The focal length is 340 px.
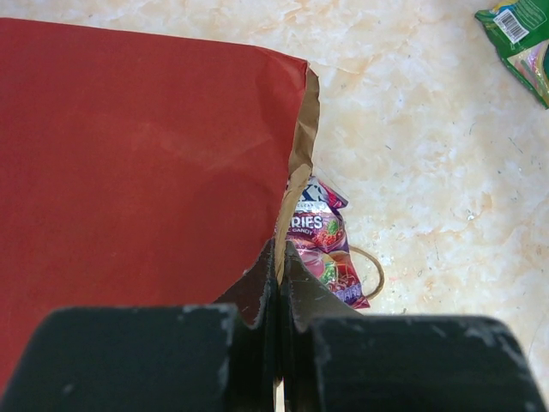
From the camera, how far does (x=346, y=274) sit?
1.002 feet

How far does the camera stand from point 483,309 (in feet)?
1.17

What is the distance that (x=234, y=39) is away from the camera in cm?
35.9

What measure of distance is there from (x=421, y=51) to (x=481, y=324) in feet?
1.37

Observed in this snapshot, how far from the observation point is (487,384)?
0.03 meters

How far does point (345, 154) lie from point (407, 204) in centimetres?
8.6

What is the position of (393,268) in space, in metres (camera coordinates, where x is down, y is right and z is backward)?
(0.065, 0.120, -0.351)

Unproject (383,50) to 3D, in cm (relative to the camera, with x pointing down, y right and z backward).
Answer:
(-17.6, 11.7, -37.4)

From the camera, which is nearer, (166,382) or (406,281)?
(166,382)

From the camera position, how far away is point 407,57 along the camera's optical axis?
0.38 meters

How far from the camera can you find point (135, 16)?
35.1 centimetres

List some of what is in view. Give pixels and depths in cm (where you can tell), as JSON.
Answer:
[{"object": "thin loop handle", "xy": [377, 264], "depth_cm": 34.9}, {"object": "paper bag", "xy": [137, 172]}]

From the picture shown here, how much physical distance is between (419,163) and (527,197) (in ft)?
0.43

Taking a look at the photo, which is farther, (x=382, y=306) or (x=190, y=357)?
(x=382, y=306)

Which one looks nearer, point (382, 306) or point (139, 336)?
point (139, 336)

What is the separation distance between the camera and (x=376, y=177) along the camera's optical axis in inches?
14.12

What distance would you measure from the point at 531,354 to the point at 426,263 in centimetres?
15.0

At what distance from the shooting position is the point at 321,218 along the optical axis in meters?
0.29
